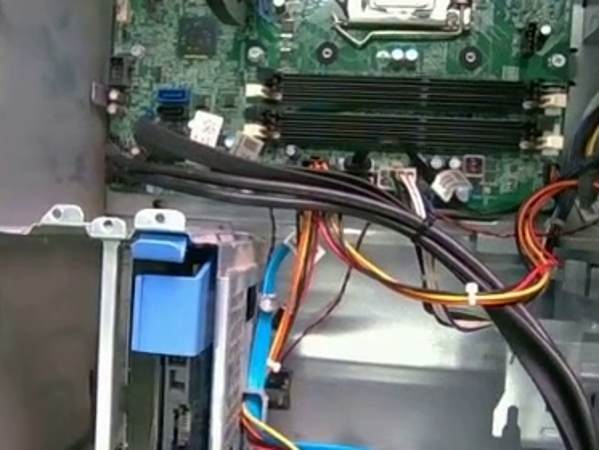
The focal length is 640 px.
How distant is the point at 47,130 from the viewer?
295mm

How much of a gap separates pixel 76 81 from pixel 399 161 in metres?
0.17

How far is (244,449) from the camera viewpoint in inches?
10.46

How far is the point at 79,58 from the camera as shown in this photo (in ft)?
1.06

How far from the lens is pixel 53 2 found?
29.6 cm

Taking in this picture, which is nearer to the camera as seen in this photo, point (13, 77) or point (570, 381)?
point (570, 381)

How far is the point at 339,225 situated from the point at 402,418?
0.14 metres

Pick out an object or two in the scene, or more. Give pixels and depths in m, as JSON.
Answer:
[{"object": "disk", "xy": [172, 314], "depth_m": 0.210}]

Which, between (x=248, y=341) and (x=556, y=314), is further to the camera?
(x=556, y=314)

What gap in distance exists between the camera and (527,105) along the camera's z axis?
33.3cm

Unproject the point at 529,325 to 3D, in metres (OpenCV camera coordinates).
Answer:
(0.090, 0.040, 0.251)

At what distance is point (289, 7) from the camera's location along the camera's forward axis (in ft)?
1.15

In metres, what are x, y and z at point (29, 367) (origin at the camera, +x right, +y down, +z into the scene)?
(-0.124, 0.065, 0.282)

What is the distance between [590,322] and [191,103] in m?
0.23

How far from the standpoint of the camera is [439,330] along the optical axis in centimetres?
35.7

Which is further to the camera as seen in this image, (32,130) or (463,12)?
(463,12)

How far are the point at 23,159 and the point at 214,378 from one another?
13.5cm

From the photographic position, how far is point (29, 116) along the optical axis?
0.28 m
